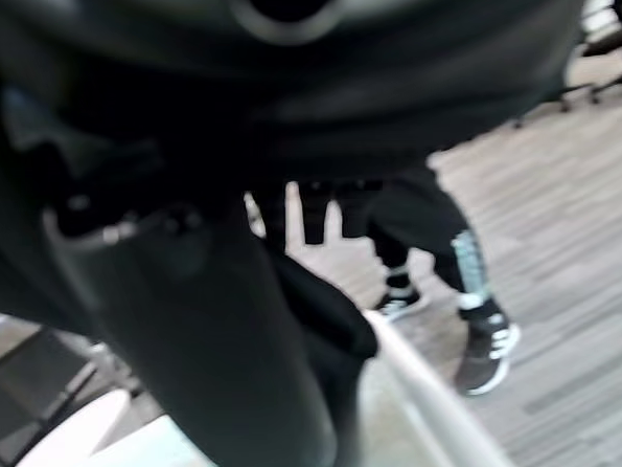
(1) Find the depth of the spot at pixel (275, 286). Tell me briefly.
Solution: Somewhere near 7.3 centimeters.
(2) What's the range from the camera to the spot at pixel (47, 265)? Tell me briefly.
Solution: I'd say 6.1 centimeters.
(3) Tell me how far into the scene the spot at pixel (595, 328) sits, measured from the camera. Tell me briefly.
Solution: 89.0 centimeters or so.
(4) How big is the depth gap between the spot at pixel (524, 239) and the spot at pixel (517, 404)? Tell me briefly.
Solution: Close to 53.5 centimeters.
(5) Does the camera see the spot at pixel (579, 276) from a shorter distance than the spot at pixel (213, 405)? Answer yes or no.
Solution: no
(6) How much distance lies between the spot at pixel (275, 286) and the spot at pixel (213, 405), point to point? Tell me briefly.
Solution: The distance is about 3.2 centimeters.
